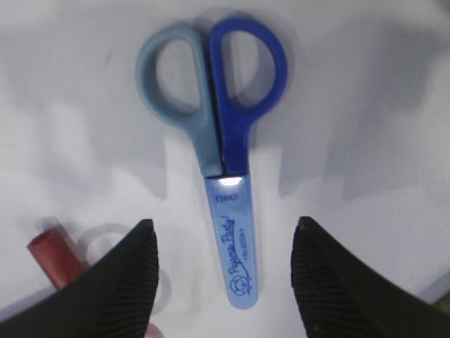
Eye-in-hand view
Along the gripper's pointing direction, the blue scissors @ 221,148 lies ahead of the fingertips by 2.1 centimeters.
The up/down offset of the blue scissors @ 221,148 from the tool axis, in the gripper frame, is 2.2 centimeters up.
